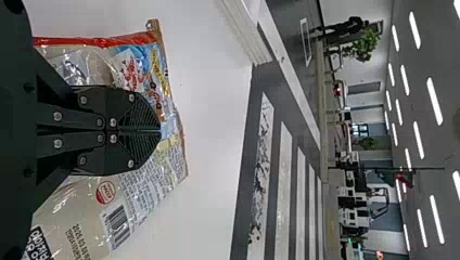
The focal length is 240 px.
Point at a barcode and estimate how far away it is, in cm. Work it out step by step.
Location: (117, 219)
Opposite edges: (115, 209), (121, 242)
Span in the image = sqrt((121 - 115)^2 + (242 - 209)^2) = 34 px
Actual span ≈ 3.3 cm
Depth = focal length * actual span / span in the image = 240 * 3.3 / 34 = 23.3 cm
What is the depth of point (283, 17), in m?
4.033
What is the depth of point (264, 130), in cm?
270.3
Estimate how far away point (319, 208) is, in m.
5.295
